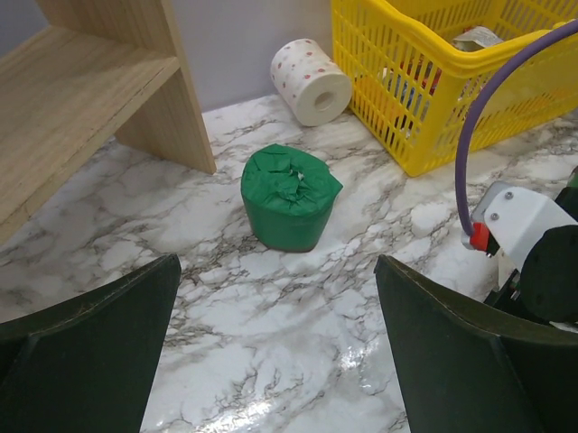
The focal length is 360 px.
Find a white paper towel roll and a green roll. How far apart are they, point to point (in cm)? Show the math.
White paper towel roll: at (310, 81), depth: about 57.3 cm
Green roll: at (290, 189), depth: about 41.2 cm
Offset in the image plane: about 19.3 cm
Depth offset = 57.3 - 41.2 = 16.1 cm
Distance = sqrt(offset in the image plane^2 + depth offset^2) = sqrt(19.3^2 + 16.1^2) = 25.1 cm
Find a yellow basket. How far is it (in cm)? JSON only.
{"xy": [416, 85], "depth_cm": 45.5}
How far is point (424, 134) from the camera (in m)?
0.49
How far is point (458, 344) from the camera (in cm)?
7.8
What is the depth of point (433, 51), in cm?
38.8
